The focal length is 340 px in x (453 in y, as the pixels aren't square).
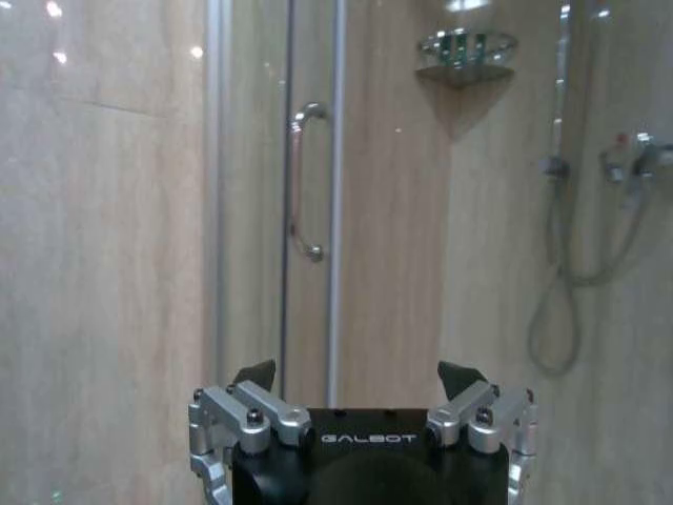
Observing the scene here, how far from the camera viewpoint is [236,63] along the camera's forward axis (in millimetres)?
806

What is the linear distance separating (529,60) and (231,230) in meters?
0.96

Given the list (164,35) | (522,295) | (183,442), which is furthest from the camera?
(522,295)

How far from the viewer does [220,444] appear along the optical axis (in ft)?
0.48

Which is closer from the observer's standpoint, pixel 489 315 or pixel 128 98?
pixel 128 98

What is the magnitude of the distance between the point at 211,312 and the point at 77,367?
0.889 ft

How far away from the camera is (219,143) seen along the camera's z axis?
0.79 meters

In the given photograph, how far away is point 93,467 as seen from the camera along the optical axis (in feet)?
2.41

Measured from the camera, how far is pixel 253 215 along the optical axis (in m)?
0.87

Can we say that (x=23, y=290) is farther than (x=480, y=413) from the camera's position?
Yes

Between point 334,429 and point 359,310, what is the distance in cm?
96.5

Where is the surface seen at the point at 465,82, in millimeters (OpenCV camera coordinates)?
(442, -454, 1196)

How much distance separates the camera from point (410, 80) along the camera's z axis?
1.13 metres

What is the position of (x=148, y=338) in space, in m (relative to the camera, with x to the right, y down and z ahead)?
(-0.425, 0.137, 0.770)

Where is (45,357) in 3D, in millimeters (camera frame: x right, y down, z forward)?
(-577, 149, 677)

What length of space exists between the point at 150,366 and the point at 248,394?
2.474 feet

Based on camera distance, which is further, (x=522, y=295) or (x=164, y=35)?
(x=522, y=295)

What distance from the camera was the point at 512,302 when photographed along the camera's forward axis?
1076mm

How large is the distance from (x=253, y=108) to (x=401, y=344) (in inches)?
29.77

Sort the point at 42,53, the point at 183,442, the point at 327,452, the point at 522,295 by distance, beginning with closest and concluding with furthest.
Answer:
the point at 327,452 < the point at 42,53 < the point at 183,442 < the point at 522,295

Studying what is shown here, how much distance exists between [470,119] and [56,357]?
1.27 metres

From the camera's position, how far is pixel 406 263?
3.906 feet

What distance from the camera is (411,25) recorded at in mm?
1118
